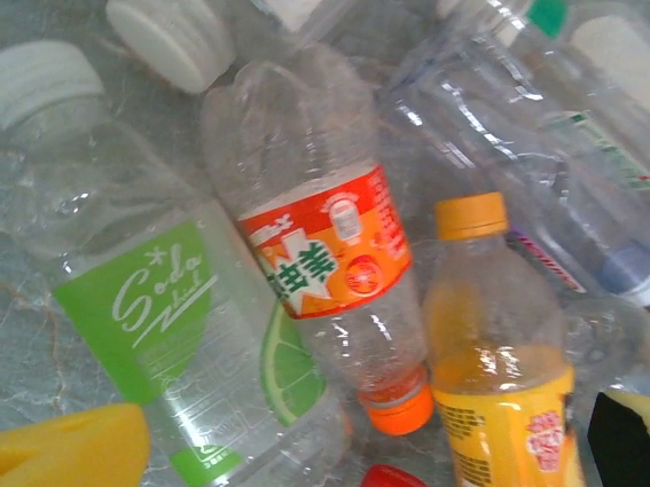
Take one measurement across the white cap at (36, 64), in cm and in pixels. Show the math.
Real size ~ 1.8 cm
Edges: (29, 43), (50, 103)
Size in pixels = sqrt((50 - 29)**2 + (103 - 43)**2) = 64 px
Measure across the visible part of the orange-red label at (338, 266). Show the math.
Real size ~ 4.1 cm
Edges: (311, 196), (354, 307)
Size in pixels = sqrt((354 - 311)**2 + (307 - 196)**2) = 119 px
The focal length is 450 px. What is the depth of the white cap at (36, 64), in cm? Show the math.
Distance from the camera = focal length * real size / size in pixels = 450 * 1.8 / 64 = 12.7 cm
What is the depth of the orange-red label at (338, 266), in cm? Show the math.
Distance from the camera = focal length * real size / size in pixels = 450 * 4.1 / 119 = 15.5 cm
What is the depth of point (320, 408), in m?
0.149
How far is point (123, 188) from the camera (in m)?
0.128
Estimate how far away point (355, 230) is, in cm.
15.2
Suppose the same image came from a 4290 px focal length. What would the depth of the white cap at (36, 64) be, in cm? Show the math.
Distance from the camera = focal length * real size / size in pixels = 4290 * 1.8 / 64 = 120.7 cm
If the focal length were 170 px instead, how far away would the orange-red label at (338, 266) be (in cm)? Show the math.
Distance from the camera = focal length * real size / size in pixels = 170 * 4.1 / 119 = 5.9 cm
